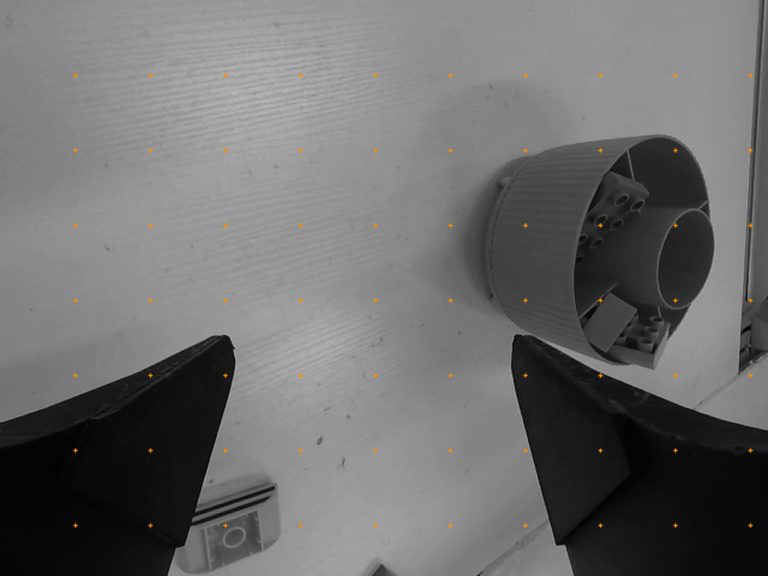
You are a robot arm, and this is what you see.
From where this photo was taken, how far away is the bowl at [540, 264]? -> Around 286mm.
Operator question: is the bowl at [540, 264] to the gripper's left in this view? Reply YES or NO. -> NO.
